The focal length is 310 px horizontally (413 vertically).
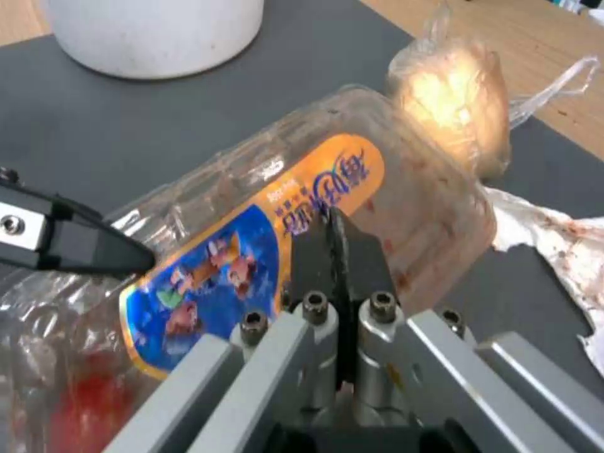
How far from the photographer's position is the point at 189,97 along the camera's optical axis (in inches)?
9.58

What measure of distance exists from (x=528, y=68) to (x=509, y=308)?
0.231 metres

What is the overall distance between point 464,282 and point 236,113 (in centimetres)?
18.0

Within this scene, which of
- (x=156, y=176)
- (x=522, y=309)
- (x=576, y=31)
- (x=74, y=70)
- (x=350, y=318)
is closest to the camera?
(x=350, y=318)

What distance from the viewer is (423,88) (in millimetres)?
195

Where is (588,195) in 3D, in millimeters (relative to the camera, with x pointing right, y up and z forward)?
(199, 16, 209)

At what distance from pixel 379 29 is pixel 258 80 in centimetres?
14.4

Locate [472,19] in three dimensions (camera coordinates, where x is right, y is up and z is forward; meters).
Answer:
(0.196, 0.178, 0.347)

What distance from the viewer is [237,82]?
256 mm

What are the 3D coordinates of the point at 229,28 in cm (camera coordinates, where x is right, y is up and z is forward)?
(-6.2, 12.8, 26.1)

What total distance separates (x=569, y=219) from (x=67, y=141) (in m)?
0.331

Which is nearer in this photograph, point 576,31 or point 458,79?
point 458,79

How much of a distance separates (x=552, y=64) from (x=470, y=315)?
10.63 inches

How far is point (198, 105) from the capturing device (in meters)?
0.238

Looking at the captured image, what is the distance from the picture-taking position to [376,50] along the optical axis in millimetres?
294

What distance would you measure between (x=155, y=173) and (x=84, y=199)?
0.140ft

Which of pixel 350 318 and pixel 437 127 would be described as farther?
pixel 437 127

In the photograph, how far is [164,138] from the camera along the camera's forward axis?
0.714 ft

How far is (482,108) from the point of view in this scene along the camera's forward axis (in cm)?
19.2

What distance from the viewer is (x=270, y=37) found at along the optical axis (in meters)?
0.297

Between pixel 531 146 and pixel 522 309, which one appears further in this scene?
pixel 531 146

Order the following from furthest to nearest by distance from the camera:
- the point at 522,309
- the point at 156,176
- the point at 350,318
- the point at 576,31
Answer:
the point at 576,31 → the point at 156,176 → the point at 522,309 → the point at 350,318

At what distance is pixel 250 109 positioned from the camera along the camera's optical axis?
23.8cm
